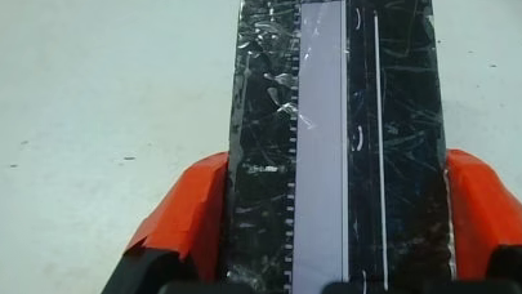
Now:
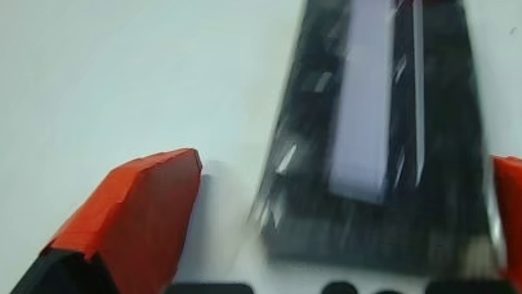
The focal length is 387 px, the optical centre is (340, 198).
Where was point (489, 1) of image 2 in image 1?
hidden
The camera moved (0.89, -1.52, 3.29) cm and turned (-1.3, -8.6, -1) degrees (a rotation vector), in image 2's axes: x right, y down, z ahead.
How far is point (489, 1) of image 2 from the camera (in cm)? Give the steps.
Match in image 1: hidden, so can't triangulate
Depth ≈ 18.4 cm
